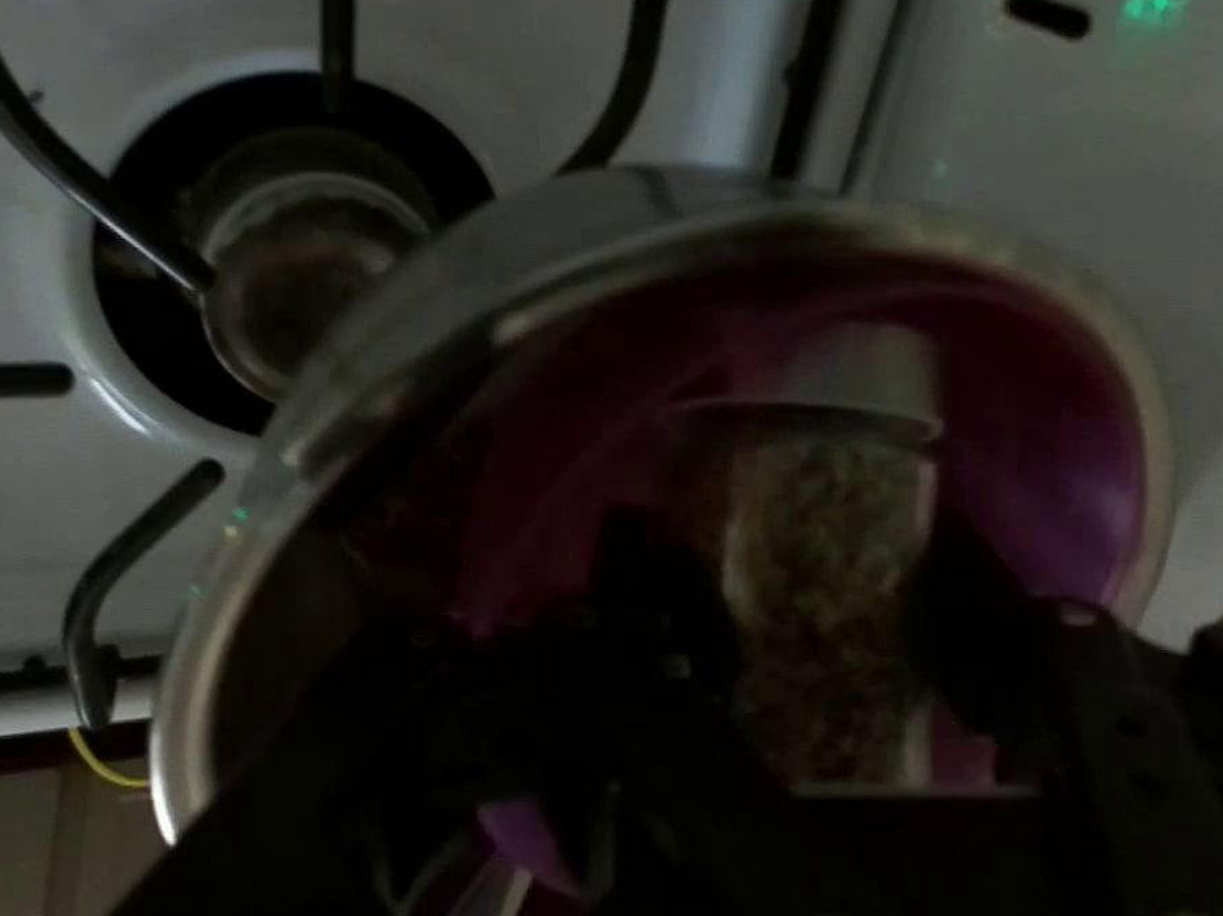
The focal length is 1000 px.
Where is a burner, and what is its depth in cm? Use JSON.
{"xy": [304, 190], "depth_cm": 23.1}
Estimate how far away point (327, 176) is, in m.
0.234
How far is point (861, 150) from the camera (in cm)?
25.4
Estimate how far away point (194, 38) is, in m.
0.214
